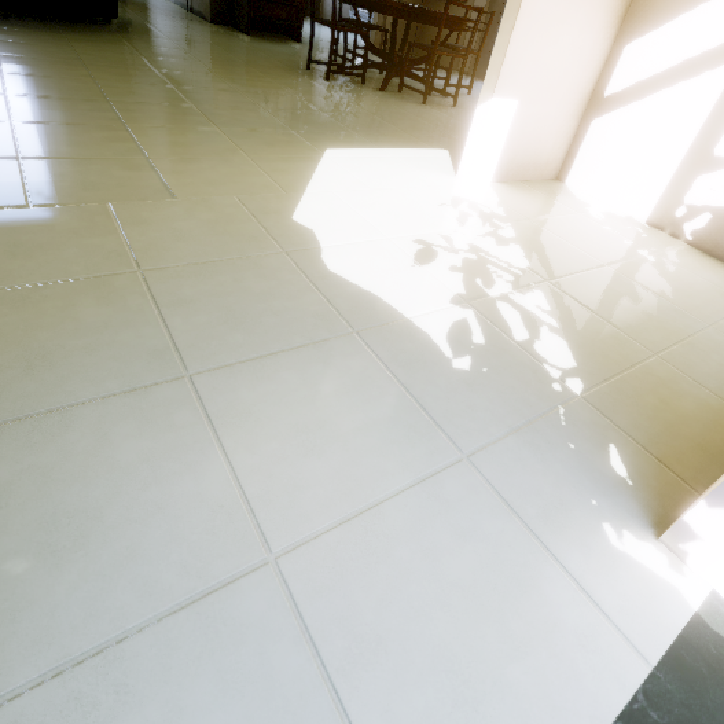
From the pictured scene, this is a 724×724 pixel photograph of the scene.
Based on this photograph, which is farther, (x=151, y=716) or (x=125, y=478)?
(x=125, y=478)

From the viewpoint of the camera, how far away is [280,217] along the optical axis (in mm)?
1906

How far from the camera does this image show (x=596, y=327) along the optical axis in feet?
5.41

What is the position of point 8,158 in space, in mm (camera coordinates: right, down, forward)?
(-1482, -863, 1897)

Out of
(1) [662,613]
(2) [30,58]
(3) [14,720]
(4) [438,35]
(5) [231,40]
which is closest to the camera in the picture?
(3) [14,720]

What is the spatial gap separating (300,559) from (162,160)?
208 centimetres

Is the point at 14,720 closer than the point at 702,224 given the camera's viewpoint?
Yes

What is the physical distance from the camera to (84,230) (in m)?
1.58

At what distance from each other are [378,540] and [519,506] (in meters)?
0.35

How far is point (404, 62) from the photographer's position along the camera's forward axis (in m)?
4.55

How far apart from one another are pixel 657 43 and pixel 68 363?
337 cm

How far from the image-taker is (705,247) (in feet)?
8.20

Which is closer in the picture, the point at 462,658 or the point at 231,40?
the point at 462,658

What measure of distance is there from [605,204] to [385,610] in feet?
10.1

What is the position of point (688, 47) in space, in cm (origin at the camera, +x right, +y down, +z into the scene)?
(186, -179, 229)

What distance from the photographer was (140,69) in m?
3.46

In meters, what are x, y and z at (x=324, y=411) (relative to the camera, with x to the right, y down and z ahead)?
(-0.09, 0.12, 1.13)

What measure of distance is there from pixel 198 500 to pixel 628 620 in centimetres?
87

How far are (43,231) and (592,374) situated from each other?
1.91 m

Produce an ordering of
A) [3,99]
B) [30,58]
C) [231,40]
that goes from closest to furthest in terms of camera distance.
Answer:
1. [3,99]
2. [30,58]
3. [231,40]

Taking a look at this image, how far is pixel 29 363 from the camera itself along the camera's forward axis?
1.10 m

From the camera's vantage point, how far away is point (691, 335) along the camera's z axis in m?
1.72

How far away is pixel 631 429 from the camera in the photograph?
1252 mm
